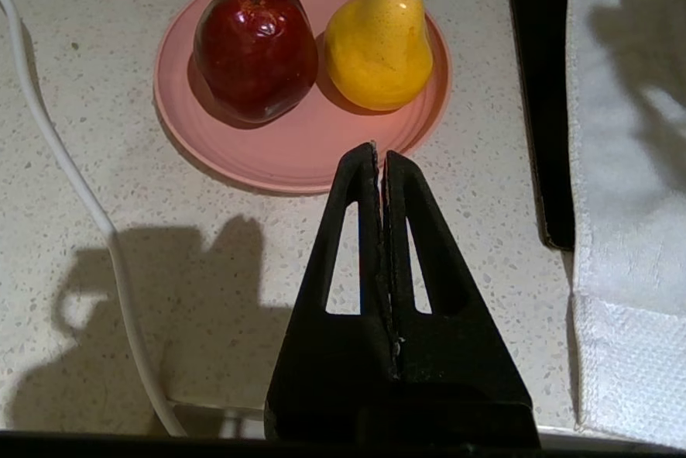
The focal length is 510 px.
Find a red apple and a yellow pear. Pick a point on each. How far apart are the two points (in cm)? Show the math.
Red apple: pixel (252, 40), depth ≈ 27.2 cm
Yellow pear: pixel (376, 46), depth ≈ 29.2 cm
Offset in the image plane ≈ 6.9 cm
Depth offset = 29.2 − 27.2 = 2.0 cm
Total distance = √(offset in the image plane² + depth offset²) = √(6.9² + 2.0²) = 7.2 cm
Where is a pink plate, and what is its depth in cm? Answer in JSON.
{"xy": [280, 156], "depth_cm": 32.4}
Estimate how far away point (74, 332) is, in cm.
27.1
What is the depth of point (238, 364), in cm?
26.8
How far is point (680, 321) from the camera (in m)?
0.283
